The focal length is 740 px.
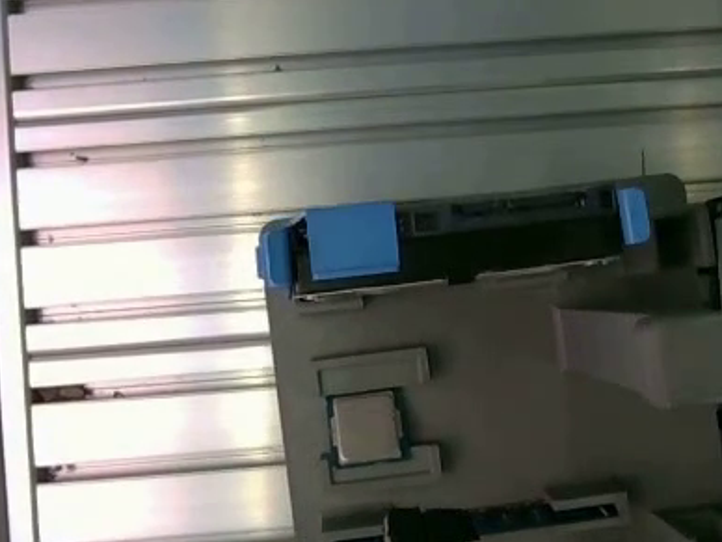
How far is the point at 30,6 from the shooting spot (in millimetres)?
381

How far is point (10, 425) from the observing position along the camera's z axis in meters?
0.373

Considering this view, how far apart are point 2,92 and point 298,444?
0.764ft

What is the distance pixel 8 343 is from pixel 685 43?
15.06 inches

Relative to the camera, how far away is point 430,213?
0.727 ft

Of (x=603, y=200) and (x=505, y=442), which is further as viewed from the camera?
(x=505, y=442)

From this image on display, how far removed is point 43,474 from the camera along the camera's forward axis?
37.8 centimetres

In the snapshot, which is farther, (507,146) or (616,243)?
(507,146)

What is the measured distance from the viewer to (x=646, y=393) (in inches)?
9.53

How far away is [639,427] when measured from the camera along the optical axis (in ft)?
1.210

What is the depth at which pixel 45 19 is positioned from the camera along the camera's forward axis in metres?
0.379

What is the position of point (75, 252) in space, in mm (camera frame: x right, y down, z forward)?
(-145, -9, 377)

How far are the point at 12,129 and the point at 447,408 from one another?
10.36 inches

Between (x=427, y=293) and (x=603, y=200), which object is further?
(x=427, y=293)

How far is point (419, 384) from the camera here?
36.7 cm

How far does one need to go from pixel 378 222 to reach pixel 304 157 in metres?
0.171

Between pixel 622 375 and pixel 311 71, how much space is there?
0.701 feet

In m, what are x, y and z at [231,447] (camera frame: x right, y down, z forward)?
(-0.065, 0.089, 0.375)

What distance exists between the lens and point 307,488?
365 mm

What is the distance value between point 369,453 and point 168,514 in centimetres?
10.8

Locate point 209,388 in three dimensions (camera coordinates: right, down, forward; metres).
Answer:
(-0.076, 0.059, 0.376)
